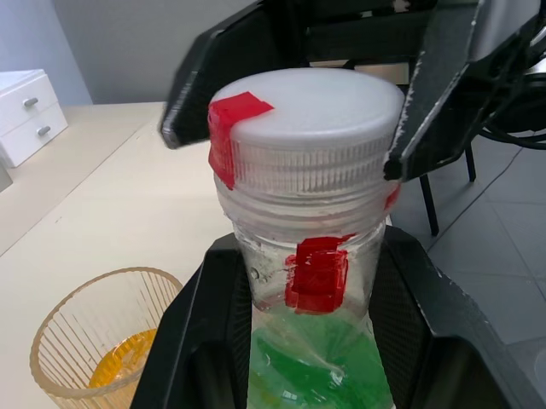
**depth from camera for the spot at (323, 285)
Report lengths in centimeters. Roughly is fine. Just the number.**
7

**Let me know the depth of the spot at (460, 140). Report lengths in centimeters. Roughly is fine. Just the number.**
7

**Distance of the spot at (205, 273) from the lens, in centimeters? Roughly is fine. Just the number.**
7

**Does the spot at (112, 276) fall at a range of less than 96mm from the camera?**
No

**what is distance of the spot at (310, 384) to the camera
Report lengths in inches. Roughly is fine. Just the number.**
4

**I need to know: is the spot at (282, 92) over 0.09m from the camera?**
No

